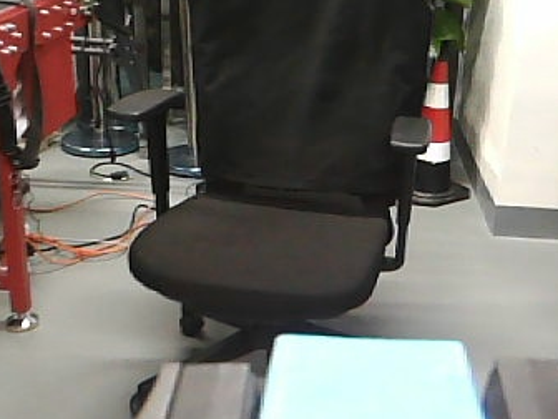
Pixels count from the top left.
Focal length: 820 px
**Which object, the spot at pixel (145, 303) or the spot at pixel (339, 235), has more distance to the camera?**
The spot at pixel (145, 303).

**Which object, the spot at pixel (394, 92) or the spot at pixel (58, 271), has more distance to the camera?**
The spot at pixel (58, 271).

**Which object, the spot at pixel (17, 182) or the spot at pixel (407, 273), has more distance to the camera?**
The spot at pixel (407, 273).

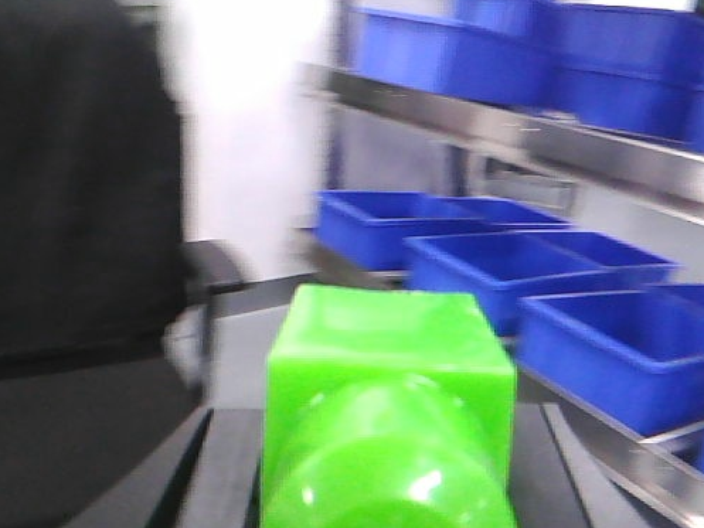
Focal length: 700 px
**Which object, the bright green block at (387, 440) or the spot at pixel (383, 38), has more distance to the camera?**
The spot at pixel (383, 38).

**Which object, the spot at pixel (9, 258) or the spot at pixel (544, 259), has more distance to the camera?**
The spot at pixel (544, 259).

